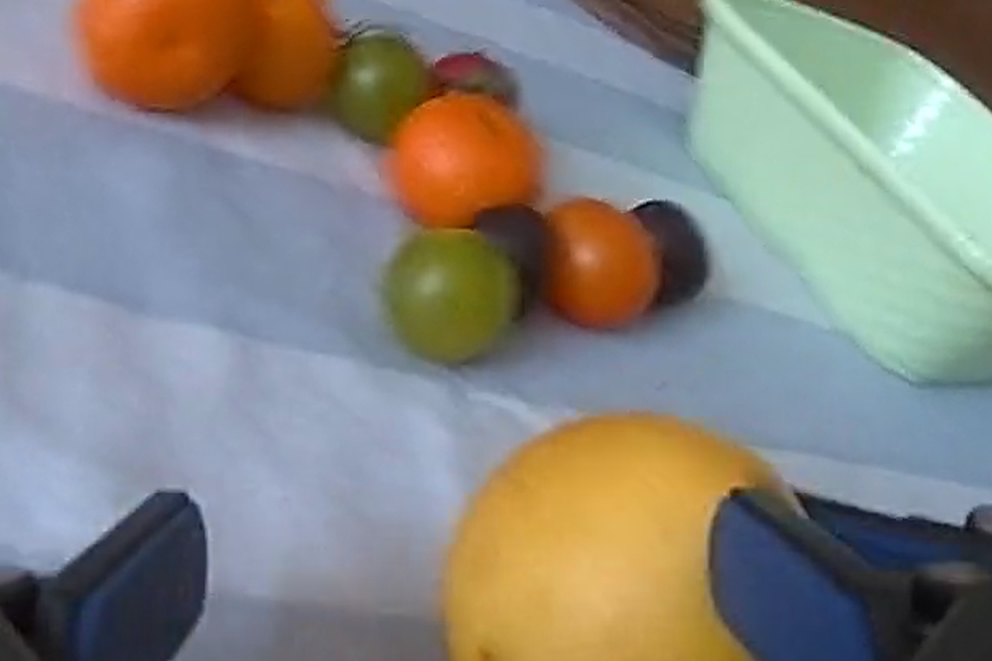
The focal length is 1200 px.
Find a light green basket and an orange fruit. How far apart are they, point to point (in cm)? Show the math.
Light green basket: at (924, 223), depth ≈ 32.9 cm
Orange fruit: at (159, 13), depth ≈ 25.8 cm
Offset across the image ≈ 20.6 cm
Depth offset = 32.9 - 25.8 = 7.1 cm
Straight-line distance = √(offset across the image² + depth offset²) = √(20.6² + 7.1²) = 21.8 cm
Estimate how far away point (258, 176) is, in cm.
27.7
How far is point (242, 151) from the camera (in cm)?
28.2
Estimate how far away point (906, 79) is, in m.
0.50
